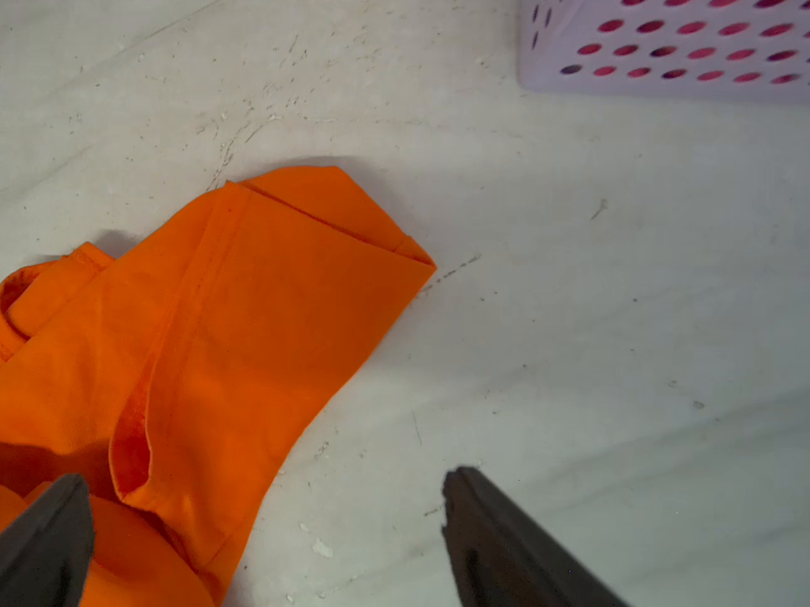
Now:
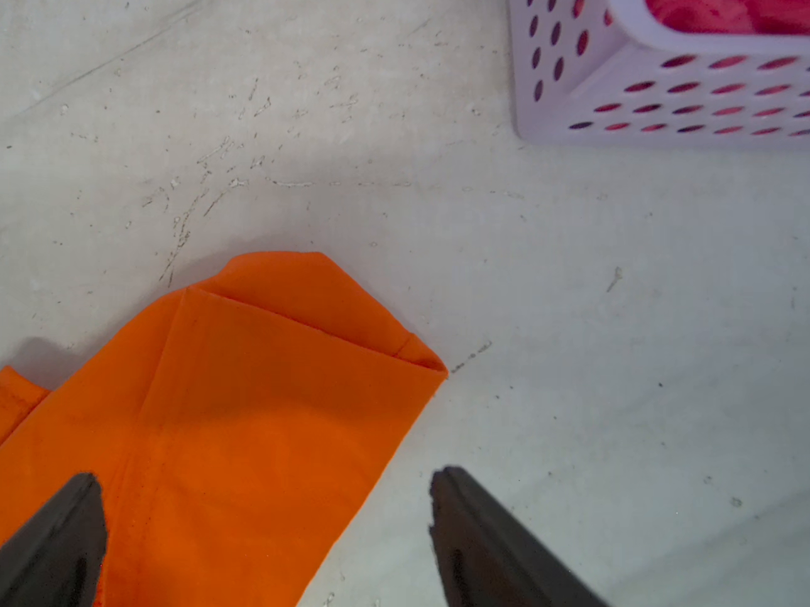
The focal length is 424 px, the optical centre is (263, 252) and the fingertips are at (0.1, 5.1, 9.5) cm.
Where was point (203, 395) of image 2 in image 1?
[233, 267]
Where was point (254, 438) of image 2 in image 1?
[271, 306]
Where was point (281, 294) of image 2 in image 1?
[301, 196]
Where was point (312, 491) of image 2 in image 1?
[317, 353]
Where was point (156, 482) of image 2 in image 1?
[192, 330]
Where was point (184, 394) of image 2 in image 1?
[218, 264]
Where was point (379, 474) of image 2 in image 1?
[374, 347]
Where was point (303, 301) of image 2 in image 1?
[319, 202]
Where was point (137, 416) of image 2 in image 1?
[181, 280]
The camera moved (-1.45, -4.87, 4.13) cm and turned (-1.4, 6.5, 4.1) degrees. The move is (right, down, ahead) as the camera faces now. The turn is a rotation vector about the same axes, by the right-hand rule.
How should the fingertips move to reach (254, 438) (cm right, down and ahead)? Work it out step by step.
In image 1: (271, 306)
Lens distortion: small
Corrected for the turn = (271, 306) rotated by (1.4, -6.5, -4.1) degrees = (226, 297)
Shift in y = 297 - 438 = -141 px
Pixels from centre = 297 - 252 = 45 px
Depth = (focal length * move down - pixels from centre * move ahead) / shift = (424 * (-4.87) - 45 * 4.13) / (-141) = (-2064.88 - 185.85) / (-141) = -2250.73 / (-141) = 16.0 cm
Right of the camera: about -0.4 cm
Down from the camera: about 6.6 cm
Offset = (right, down, depth) - fingertips = (-0.4, 6.6, 16.0) - (0.1, 5.1, 9.5) = (-0.5, 1.5, 6.5) cm
Is that point where the fingertips would close? no
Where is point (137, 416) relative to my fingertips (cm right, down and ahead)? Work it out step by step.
In image 1: (181, 280)
Lens distortion: small
Corrected for the turn = (181, 280) rotated by (1.4, -6.5, -4.1) degrees = (132, 278)
Shift in y = 278 - 416 = -138 px
Pixels from centre = 278 - 252 = 26 px
Depth = (focal length * move down - pixels from centre * move ahead) / shift = (424 * (-4.87) - 26 * 4.13) / (-138) = (-2064.88 - 107.38) / (-138) = -2172.26 / (-138) = 15.7 cm
Right of the camera: about -4.7 cm
Down from the camera: about 5.7 cm
Offset = (right, down, depth) - fingertips = (-4.7, 5.7, 15.7) - (0.1, 5.1, 9.5) = (-4.8, 0.6, 6.2) cm
Is that point where the fingertips would close? no
